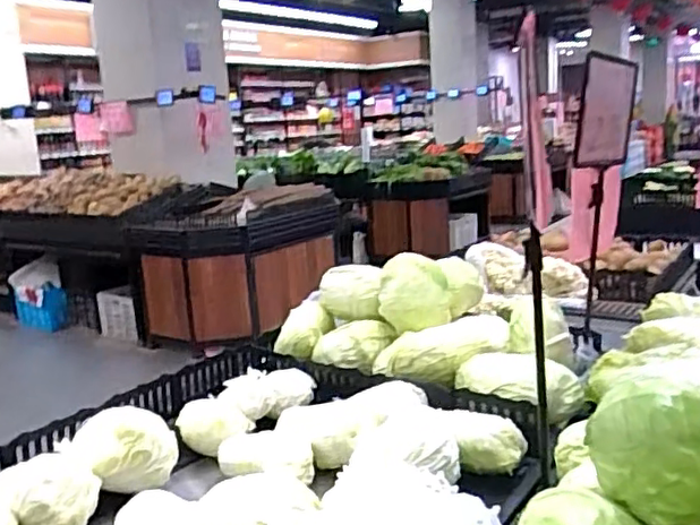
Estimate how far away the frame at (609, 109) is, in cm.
143.6
